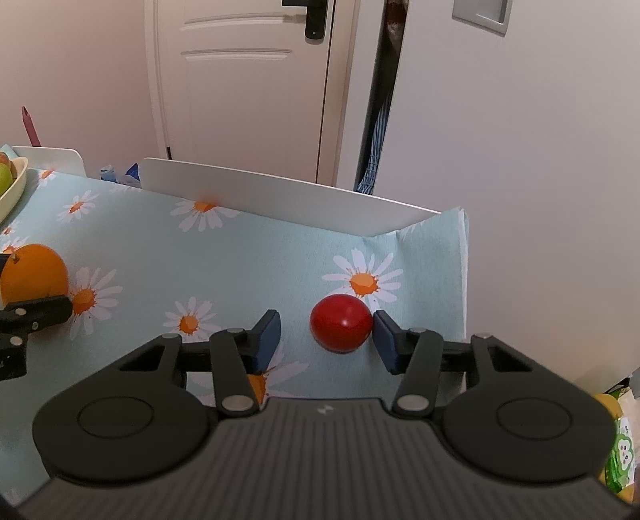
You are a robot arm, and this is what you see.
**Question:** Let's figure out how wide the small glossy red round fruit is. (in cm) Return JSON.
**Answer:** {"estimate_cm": 3.2}

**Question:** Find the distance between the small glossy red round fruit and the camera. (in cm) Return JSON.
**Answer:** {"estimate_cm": 15.0}

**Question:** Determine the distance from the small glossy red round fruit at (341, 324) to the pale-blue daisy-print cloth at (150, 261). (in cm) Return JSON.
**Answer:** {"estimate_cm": 14.6}

